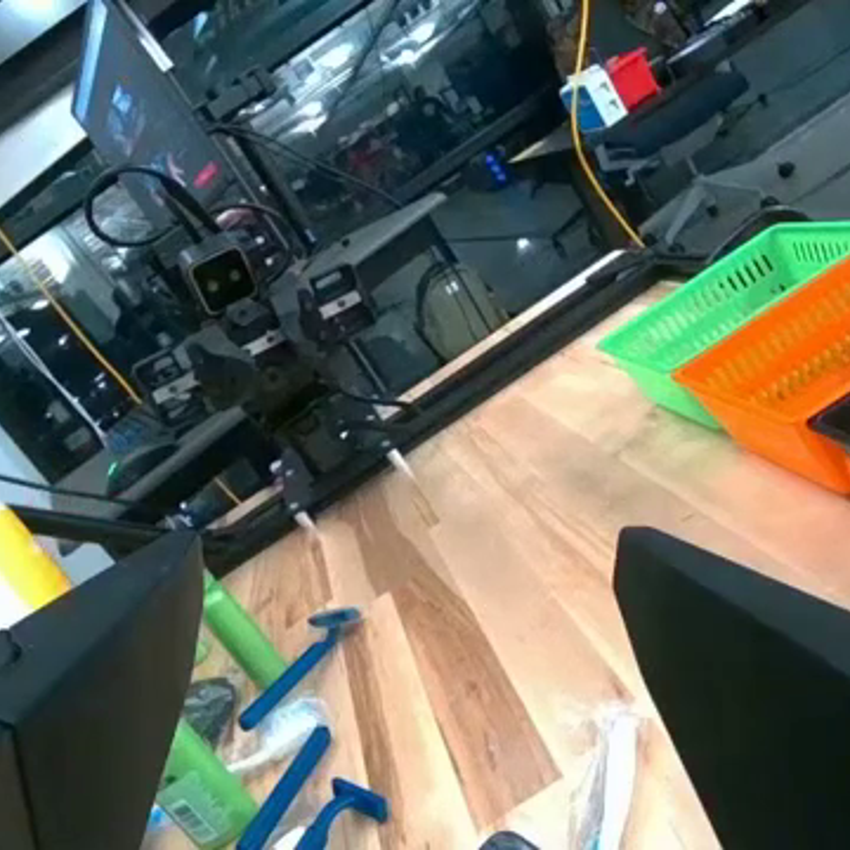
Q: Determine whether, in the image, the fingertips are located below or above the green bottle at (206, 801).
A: above
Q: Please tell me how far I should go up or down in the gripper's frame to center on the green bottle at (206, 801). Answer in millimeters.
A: down 272
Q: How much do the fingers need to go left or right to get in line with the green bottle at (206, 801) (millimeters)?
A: left 87
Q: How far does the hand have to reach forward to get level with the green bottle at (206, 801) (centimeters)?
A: 20.9
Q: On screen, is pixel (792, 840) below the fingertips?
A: yes
